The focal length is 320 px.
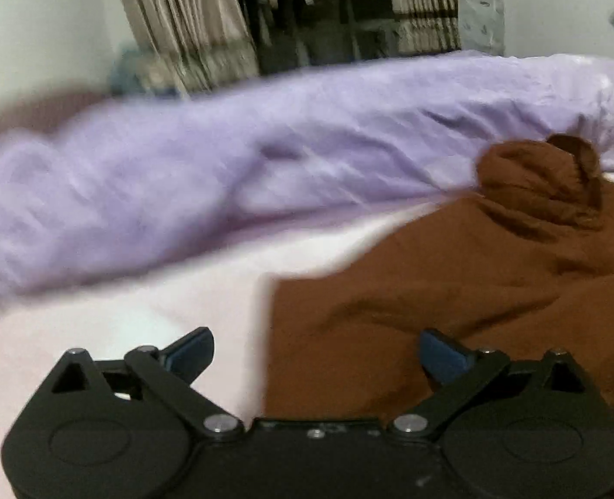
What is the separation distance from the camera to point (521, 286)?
0.16 meters

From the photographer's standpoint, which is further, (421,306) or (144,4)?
(144,4)

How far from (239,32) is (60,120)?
1184 millimetres

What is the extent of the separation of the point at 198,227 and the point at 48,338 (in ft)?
0.63

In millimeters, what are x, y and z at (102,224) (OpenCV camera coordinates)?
(-197, -25, 266)

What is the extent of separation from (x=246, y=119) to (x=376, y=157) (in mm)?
227

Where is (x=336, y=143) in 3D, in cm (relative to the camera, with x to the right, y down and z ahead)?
(2.6, -9.3, 27.3)

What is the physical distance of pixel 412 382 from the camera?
0.13 m

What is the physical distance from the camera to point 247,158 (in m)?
0.27

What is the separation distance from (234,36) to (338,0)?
4.014 feet

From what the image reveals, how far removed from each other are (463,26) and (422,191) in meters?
2.16

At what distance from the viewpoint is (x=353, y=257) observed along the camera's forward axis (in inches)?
8.89

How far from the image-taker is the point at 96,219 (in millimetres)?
271

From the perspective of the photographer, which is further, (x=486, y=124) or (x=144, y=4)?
(x=144, y=4)

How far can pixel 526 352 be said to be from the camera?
12.9 centimetres

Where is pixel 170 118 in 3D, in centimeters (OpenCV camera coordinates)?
(-23.7, -22.6, 49.1)

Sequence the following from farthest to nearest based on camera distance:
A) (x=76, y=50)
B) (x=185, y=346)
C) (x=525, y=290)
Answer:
(x=76, y=50)
(x=525, y=290)
(x=185, y=346)

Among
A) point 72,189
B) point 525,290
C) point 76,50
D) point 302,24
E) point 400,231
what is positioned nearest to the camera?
point 525,290

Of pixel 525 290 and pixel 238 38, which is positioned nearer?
pixel 525 290

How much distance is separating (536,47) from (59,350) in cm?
224.3

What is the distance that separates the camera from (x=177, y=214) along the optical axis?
0.26m

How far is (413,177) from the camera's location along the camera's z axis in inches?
9.99

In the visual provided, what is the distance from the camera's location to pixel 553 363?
2.82 inches
